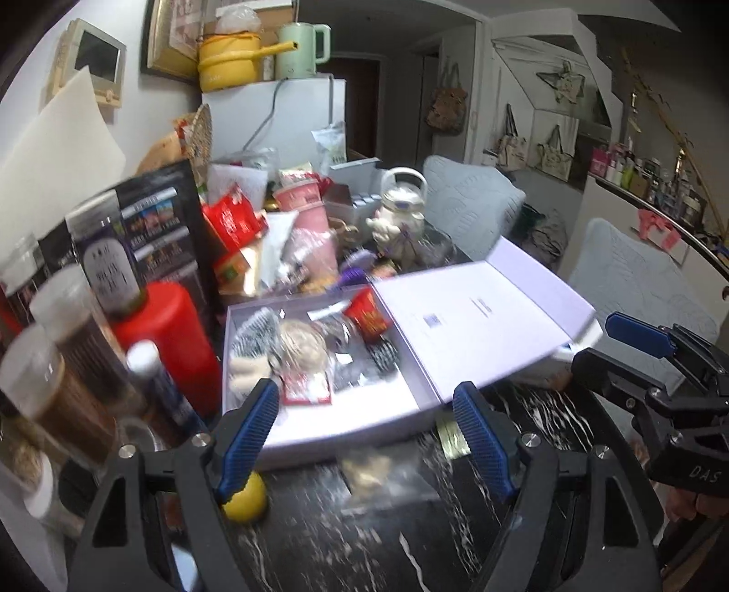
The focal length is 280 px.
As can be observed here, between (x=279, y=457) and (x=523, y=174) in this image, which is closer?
(x=279, y=457)

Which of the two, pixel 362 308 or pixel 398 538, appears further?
pixel 362 308

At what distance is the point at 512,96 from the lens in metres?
1.44

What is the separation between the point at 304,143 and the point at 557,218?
191.0cm

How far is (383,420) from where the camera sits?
9.99 inches

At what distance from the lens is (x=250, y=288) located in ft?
1.32

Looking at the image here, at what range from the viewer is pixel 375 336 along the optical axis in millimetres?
366

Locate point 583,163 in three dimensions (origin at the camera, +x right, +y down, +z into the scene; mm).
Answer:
(2038, -1333, 1718)

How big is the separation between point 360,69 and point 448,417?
408.0cm

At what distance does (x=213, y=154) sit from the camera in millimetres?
781

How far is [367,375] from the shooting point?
35.4 cm

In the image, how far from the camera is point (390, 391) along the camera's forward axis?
344 mm

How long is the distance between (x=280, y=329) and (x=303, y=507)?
0.22 meters

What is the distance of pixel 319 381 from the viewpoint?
1.117 ft

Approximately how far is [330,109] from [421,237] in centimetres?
65.3

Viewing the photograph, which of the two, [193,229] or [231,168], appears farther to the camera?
[231,168]

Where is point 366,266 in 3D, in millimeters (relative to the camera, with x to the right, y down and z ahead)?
(6, -72, 482)

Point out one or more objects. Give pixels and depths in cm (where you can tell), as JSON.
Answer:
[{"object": "tall red plastic bottle", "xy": [171, 344], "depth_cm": 22.4}, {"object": "open lilac cardboard box", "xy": [346, 428]}]
